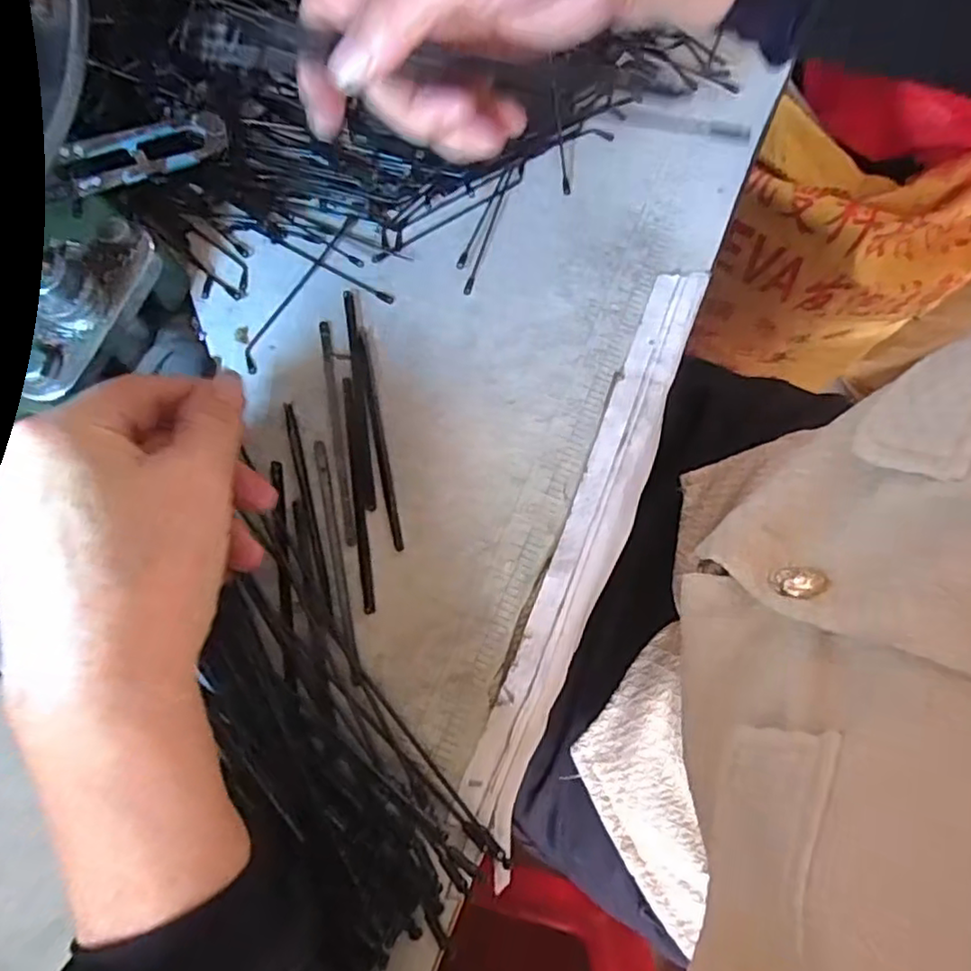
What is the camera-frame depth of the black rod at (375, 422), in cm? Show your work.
Edge pixels: (349, 291), (394, 550)
Actual size across the line of sight ≈ 11.2 cm
Size in the image = √((394 − 349)² + (550 − 291)²) = 263 px
Focal length ≈ 650 px
Depth = focal length × actual size ÷ size in the image = 650 × 11.2 ÷ 263 = 27.7 cm
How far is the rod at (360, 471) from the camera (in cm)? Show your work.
Edge pixels: (350, 292), (371, 614)
Actual size across the line of sight ≈ 13.3 cm
Size in the image = √((371 − 350)² + (614 − 292)²) = 323 px
Depth = focal length × actual size ÷ size in the image = 650 × 13.3 ÷ 323 = 26.8 cm
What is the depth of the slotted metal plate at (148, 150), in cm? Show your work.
Edge pixels: (47, 179), (227, 137)
Actual size across the line of sight ≈ 8.0 cm
Size in the image = √((227 − 47)² + (179 − 137)²) = 185 px
Depth = focal length × actual size ÷ size in the image = 650 × 8.0 ÷ 185 = 28.1 cm
